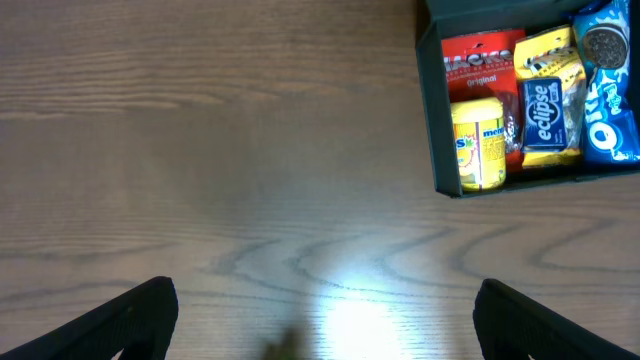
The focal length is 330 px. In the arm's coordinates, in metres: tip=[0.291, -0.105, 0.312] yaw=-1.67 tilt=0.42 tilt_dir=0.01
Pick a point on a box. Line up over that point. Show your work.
Box: at (454, 18)
Spot straight below the gripper: (333, 196)
Error right in the picture: about 0.120 m
Error up in the picture: about 0.188 m
Picture right, in the arm's axes = (cos(yaw), sin(yaw)) = (cos(-1.67), sin(-1.67)) = (-0.099, -0.995)
Picture up, in the arm's axes = (-sin(yaw), cos(yaw)) = (0.995, -0.099)
Move = error right * picture right + error up * picture up = 0.120 * (-0.099, -0.995) + 0.188 * (0.995, -0.099) = (0.175, -0.138) m
Target = tip + move = (0.291, -0.105) + (0.175, -0.138) = (0.466, -0.243) m
Length of the move = sqrt(0.175^2 + (-0.138)^2) = 0.223 m
Already lined up (within 0.02 m)? 0.223 >= 0.02, so no
